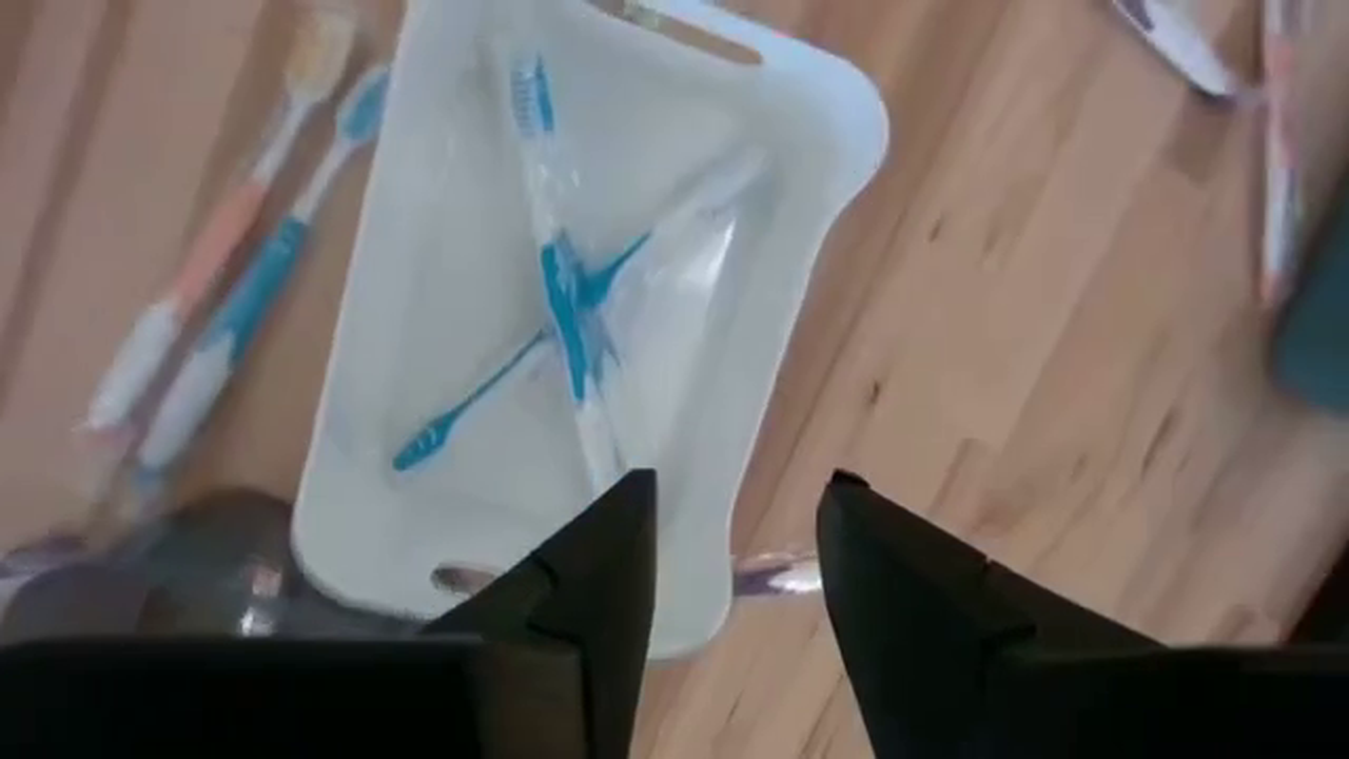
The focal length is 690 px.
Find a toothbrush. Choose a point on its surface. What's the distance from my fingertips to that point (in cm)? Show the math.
Where the fingertips would meet: at (740, 500), depth ≈ 10.9 cm
Toothbrush: at (237, 319), depth ≈ 25.5 cm
Ahead = object depth − fingertip depth = 25.5 − 10.9 = 14.6 cm
Right of the fingertips ≈ -17.4 cm
Down from the fingertips ≈ -4.2 cm
Straight-line distance = √(ahead² + right² + down²) = √(14.6² + (-17.4)² + (-4.2)²) = 23.1 cm
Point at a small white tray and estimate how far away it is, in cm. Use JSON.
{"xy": [658, 102], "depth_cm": 25.5}
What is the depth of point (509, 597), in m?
0.065
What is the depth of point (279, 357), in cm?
26.1
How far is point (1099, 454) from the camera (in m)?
0.337
